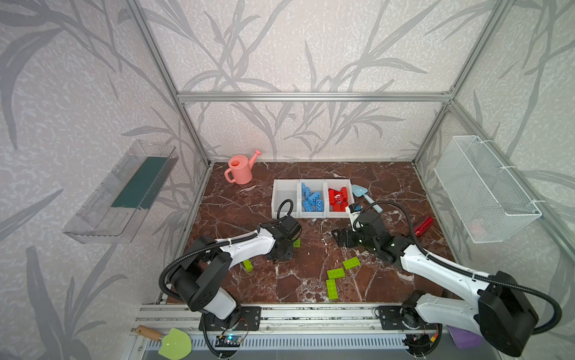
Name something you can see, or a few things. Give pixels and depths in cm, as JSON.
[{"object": "green lego", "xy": [335, 273], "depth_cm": 83.9}, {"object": "blue lego", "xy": [318, 205], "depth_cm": 99.9}, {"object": "blue lego", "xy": [309, 205], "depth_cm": 102.5}, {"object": "green lego right tilted", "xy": [351, 263], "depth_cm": 86.8}, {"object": "green lego bottom upright", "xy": [333, 292], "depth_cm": 79.3}, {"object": "pink watering can", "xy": [240, 171], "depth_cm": 106.7}]
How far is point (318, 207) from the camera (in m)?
0.999
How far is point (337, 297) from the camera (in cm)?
78.3
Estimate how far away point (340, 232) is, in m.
0.747
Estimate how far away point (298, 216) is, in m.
0.972
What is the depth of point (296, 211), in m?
0.969
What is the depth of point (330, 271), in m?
0.859
